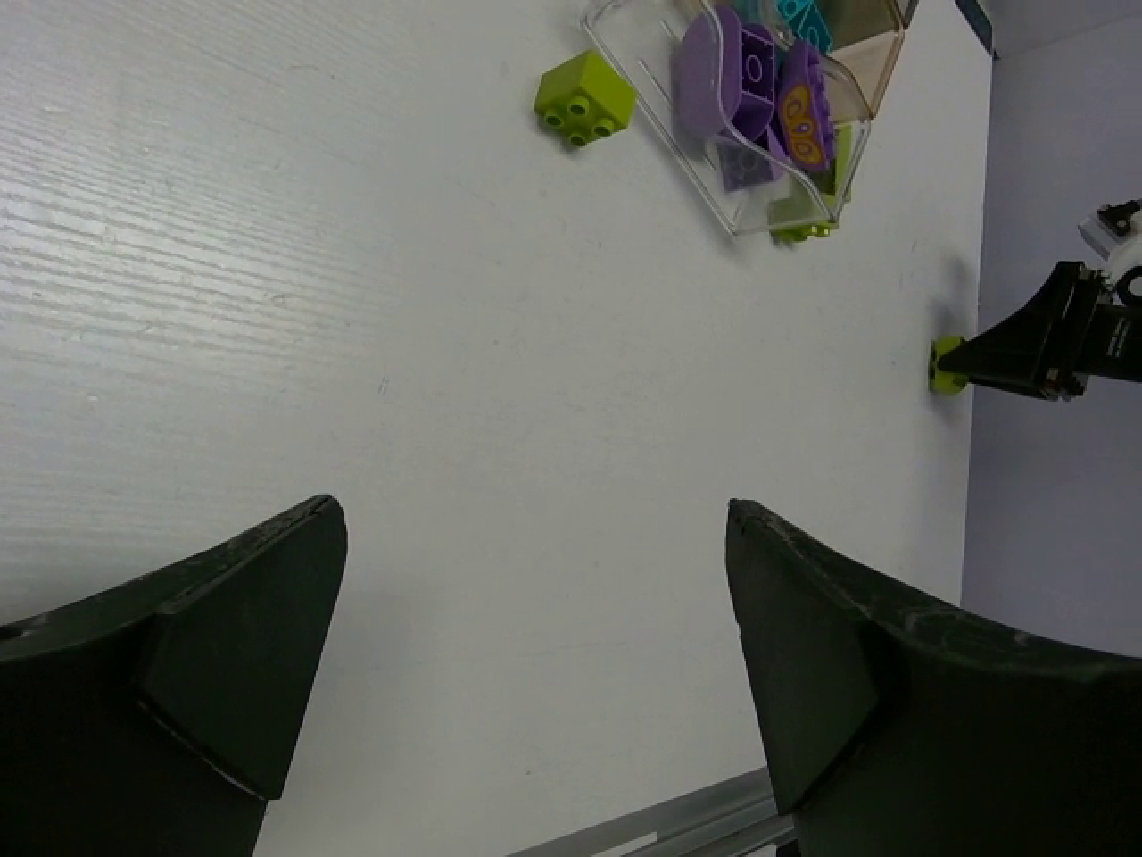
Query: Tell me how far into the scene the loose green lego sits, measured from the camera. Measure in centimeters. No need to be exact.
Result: 30
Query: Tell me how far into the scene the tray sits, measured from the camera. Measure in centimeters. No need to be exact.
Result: 41
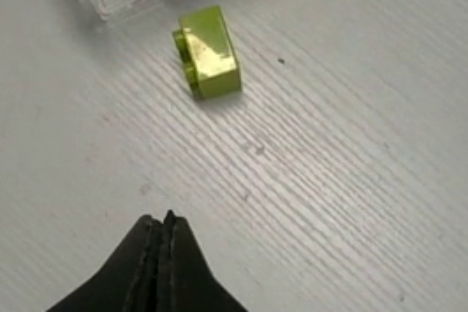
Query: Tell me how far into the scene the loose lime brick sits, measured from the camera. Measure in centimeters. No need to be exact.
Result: 30
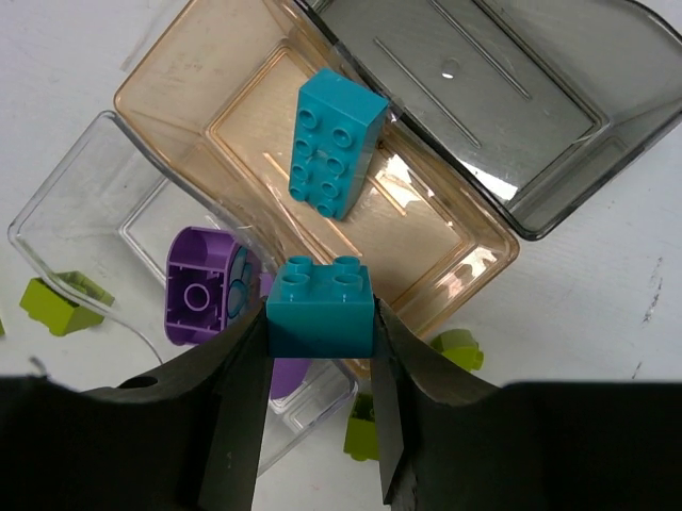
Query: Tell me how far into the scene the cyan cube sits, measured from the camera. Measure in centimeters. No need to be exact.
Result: 13
